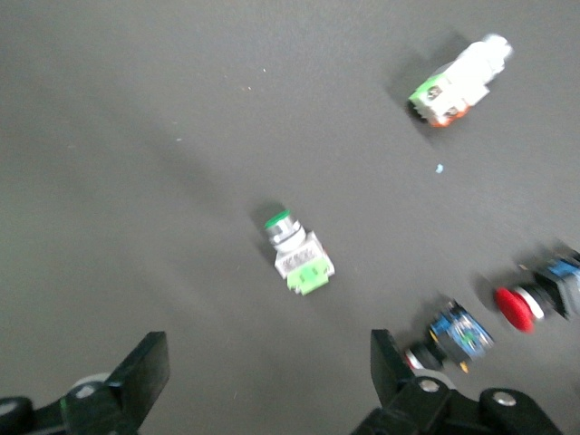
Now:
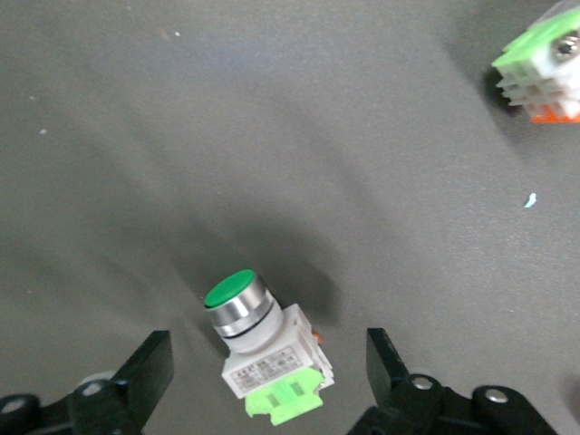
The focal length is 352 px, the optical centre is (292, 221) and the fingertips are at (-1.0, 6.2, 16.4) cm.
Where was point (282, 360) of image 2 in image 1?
[306, 253]
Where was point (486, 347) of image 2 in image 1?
[424, 257]
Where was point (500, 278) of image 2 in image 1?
[427, 213]
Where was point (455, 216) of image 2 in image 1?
[399, 178]
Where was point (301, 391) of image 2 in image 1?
[316, 272]
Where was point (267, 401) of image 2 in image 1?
[299, 278]
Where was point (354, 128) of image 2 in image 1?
[342, 132]
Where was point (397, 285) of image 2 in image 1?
[368, 218]
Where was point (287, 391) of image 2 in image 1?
[309, 272]
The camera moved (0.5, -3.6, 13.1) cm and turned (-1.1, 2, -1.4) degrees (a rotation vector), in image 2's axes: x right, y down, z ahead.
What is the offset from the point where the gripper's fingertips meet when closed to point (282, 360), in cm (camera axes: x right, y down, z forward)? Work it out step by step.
In image 1: (306, 253)
Lens distortion: small
With the camera's turn undone = (306, 253) rotated by (1.1, -2, 1.4) degrees = (293, 246)
Disparity in y = 246 − 360 = -114 px
Pixels from centre = 246 − 221 = 25 px
Depth = (focal length × move down − pixels from centre × move ahead) / disparity = (352 × (-3.6) − 25 × 13.1) / (-114) = (-1267.2 − 327.5) / (-114) = -1594.7 / (-114) = 14.0 cm
Right of the camera = (x − centre x) × depth / focal length = (282 − 292) × 14.0 / 352 = -0.4 cm
Down from the camera = (y − centre y) × depth / focal length = (360 − 221) × 14.0 / 352 = 5.5 cm
From the fingertips = (right, down, depth) − fingertips = (-0.4, 5.5, 14.0) − (-1.0, 6.2, 16.4) = (0.6, -0.7, -2.4) cm
Between the fingers? yes
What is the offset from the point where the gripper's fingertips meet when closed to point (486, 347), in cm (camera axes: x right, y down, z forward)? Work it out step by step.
In image 1: (424, 257)
Lens distortion: small
With the camera's turn undone = (424, 257) rotated by (1.1, -2, 1.4) degrees = (409, 253)
Disparity in y = 253 − 347 = -94 px
Pixels from centre = 253 − 221 = 32 px
Depth = (focal length × move down − pixels from centre × move ahead) / disparity = (352 × (-3.6) − 32 × 13.1) / (-94) = (-1267.2 − 419.2) / (-94) = -1686.4 / (-94) = 17.9 cm
Right of the camera = (x − centre x) × depth / focal length = (486 − 292) × 17.9 / 352 = 9.9 cm
Down from the camera = (y − centre y) × depth / focal length = (347 − 221) × 17.9 / 352 = 6.4 cm
From the fingertips = (right, down, depth) − fingertips = (9.9, 6.4, 17.9) − (-1.0, 6.2, 16.4) = (10.9, 0.2, 1.5) cm
Between the fingers? no
